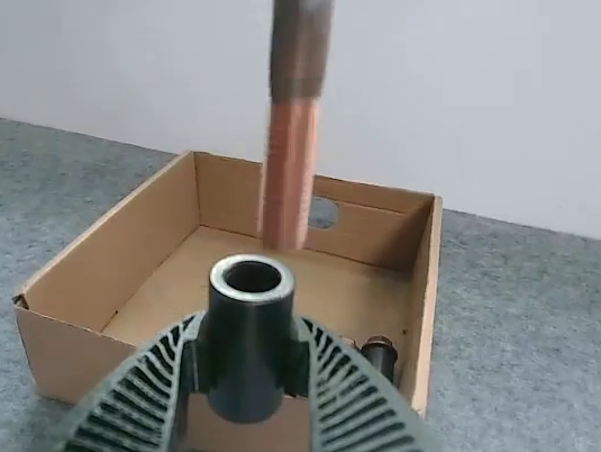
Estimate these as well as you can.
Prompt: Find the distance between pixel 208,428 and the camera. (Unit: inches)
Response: About 9.1 inches from the camera.

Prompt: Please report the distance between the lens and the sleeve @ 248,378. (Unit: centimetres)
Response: I'd estimate 11.3 centimetres.

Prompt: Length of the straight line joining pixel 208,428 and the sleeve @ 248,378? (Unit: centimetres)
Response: About 13.7 centimetres, straight-line.

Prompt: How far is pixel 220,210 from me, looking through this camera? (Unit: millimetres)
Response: Pixel 220,210 sits about 389 millimetres away.

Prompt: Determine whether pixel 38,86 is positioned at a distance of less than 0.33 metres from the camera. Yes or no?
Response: No.

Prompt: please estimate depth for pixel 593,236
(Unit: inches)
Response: About 16.8 inches from the camera.

